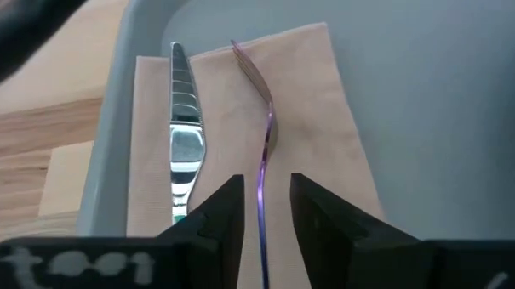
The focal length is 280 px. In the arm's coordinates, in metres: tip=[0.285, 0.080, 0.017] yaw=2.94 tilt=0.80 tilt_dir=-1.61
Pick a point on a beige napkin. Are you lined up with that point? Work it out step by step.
Beige napkin: at (311, 94)
Spot straight below the gripper: (274, 199)
Gap right in the image ≈ 0.023 m
Gap up in the image ≈ 0.055 m
Image right, in the arm's axes = (cos(yaw), sin(yaw)) = (cos(2.94), sin(2.94)) = (-0.980, 0.200)
Image up, in the arm's axes = (-sin(yaw), cos(yaw)) = (-0.200, -0.980)
Move = gap right * image right + gap up * image up = 0.023 * (-0.980, 0.200) + 0.055 * (-0.200, -0.980) = (-0.034, -0.049) m
Target = tip + move = (0.285, 0.080) + (-0.034, -0.049) = (0.251, 0.031) m
Length of the move = sqrt((-0.034)^2 + (-0.049)^2) = 0.060 m
Lined up (within 0.02 m)? 0.060 >= 0.02, so no
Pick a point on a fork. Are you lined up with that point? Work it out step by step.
Fork: at (260, 190)
Spot straight below the gripper: (274, 199)
Gap right in the image ≈ -0.006 m
Gap up in the image ≈ 0.005 m
Image right, in the arm's axes = (cos(yaw), sin(yaw)) = (cos(2.94), sin(2.94)) = (-0.980, 0.200)
Image up, in the arm's axes = (-sin(yaw), cos(yaw)) = (-0.200, -0.980)
Move = gap right * image right + gap up * image up = -0.006 * (-0.980, 0.200) + 0.005 * (-0.200, -0.980) = (0.005, -0.006) m
Target = tip + move = (0.285, 0.080) + (0.005, -0.006) = (0.290, 0.074) m
Length of the move = sqrt(0.005^2 + (-0.006)^2) = 0.008 m
Lined up (within 0.02 m)? 0.008 < 0.02, so yes
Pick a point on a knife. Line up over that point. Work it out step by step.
Knife: at (184, 127)
Spot straight below the gripper: (274, 199)
Gap right in the image ≈ -0.047 m
Gap up in the image ≈ 0.041 m
Image right, in the arm's axes = (cos(yaw), sin(yaw)) = (cos(2.94), sin(2.94)) = (-0.980, 0.200)
Image up, in the arm's axes = (-sin(yaw), cos(yaw)) = (-0.200, -0.980)
Move = gap right * image right + gap up * image up = -0.047 * (-0.980, 0.200) + 0.041 * (-0.200, -0.980) = (0.038, -0.050) m
Target = tip + move = (0.285, 0.080) + (0.038, -0.050) = (0.323, 0.030) m
Length of the move = sqrt(0.038^2 + (-0.050)^2) = 0.063 m
Lined up before the move (within 0.02 m)? 0.063 >= 0.02, so no
